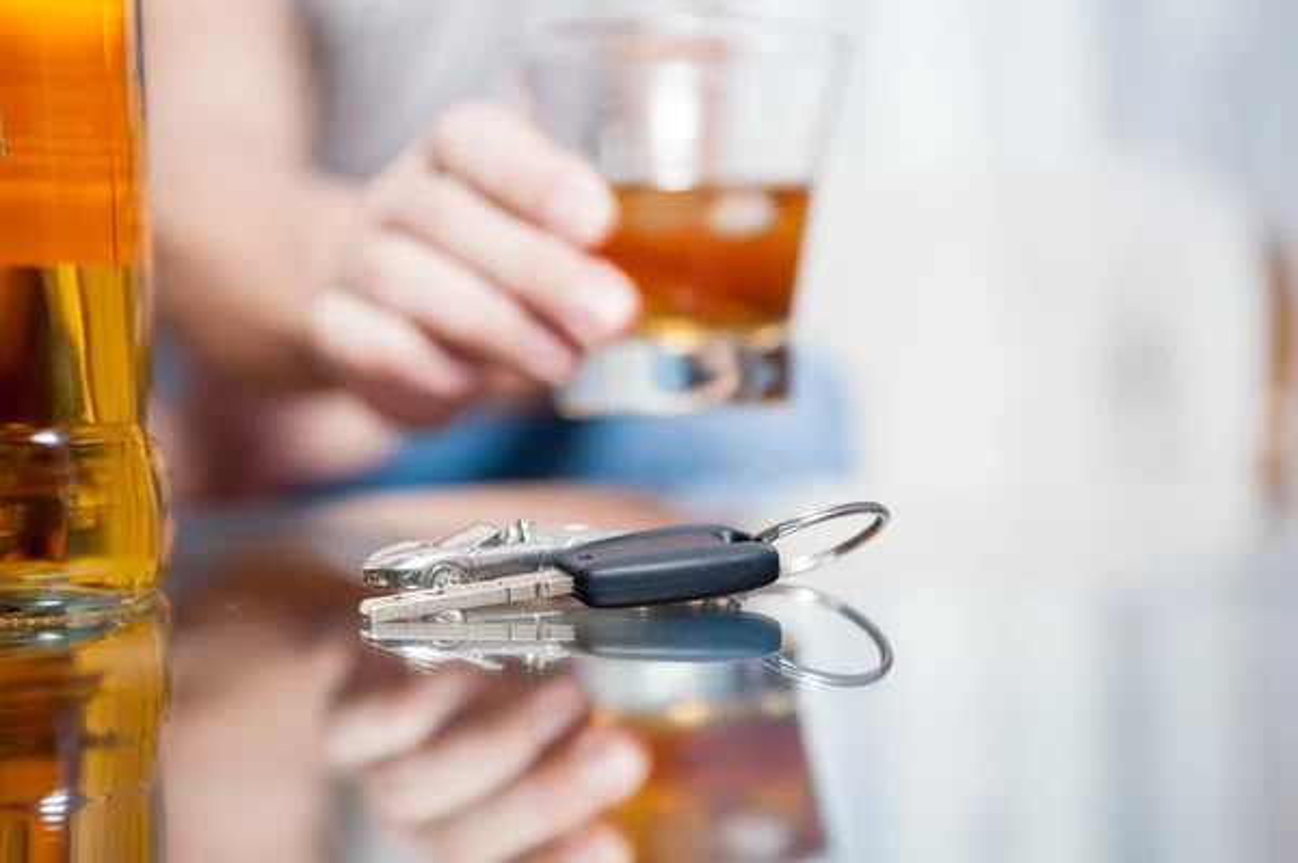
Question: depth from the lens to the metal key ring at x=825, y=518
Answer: About 0.469 m from the camera.

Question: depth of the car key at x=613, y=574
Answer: About 0.435 m from the camera.

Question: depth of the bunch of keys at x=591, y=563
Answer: About 0.438 m from the camera.

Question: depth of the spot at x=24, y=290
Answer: About 0.438 m from the camera.

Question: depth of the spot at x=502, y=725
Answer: About 0.382 m from the camera.

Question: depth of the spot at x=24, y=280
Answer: About 0.438 m from the camera.

